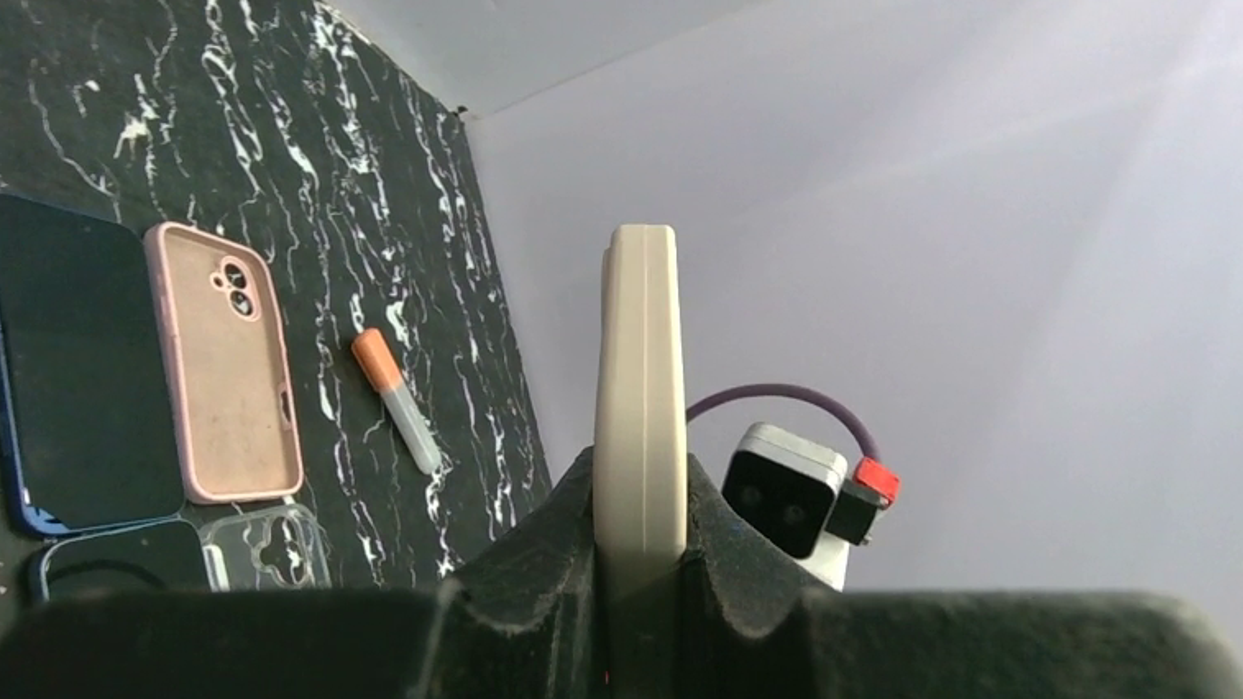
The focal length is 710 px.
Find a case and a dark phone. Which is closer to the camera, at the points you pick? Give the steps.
Case: pixel (266, 547), depth ≈ 38.3 cm
Dark phone: pixel (140, 557), depth ≈ 30.5 cm
Compare the depths: 30.5 < 38.3
Closer: dark phone
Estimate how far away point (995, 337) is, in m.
0.73
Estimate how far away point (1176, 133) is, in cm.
69.3
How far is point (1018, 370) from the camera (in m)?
0.72
